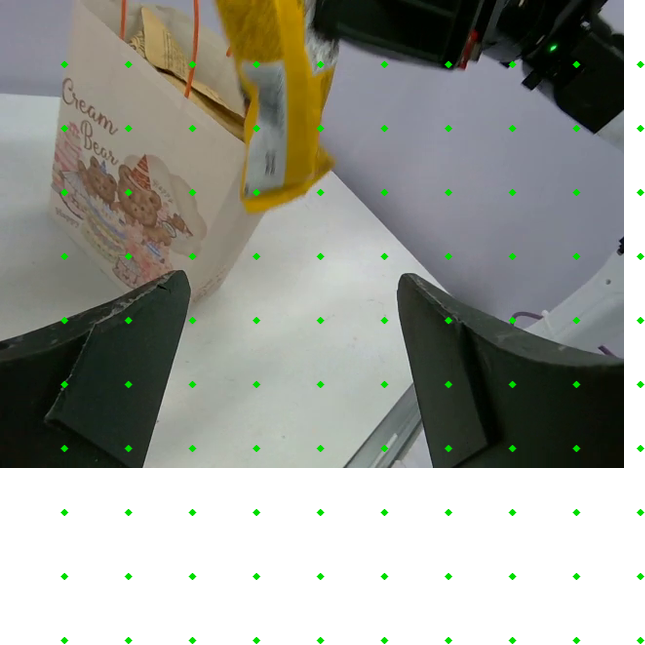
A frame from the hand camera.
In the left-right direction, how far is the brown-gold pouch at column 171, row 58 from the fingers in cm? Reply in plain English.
Around 13.1 cm left.
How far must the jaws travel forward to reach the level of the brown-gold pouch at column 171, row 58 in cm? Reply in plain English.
It's 29.7 cm.
